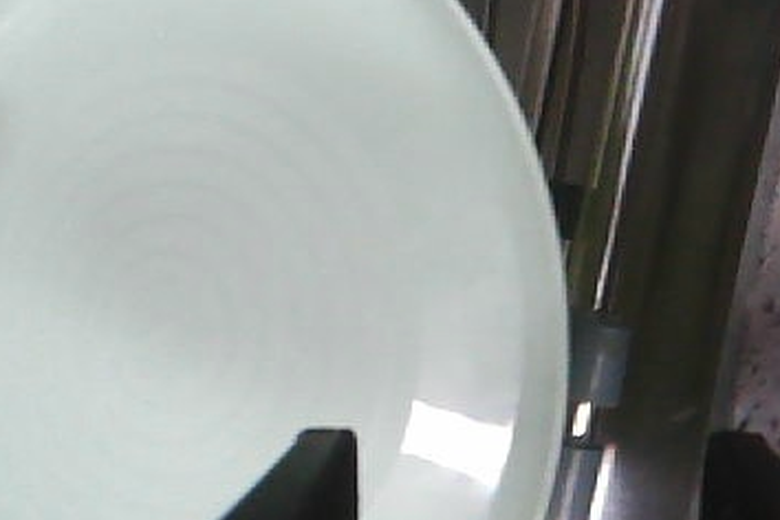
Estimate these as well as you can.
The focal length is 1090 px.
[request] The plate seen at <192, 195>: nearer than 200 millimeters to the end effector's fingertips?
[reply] yes
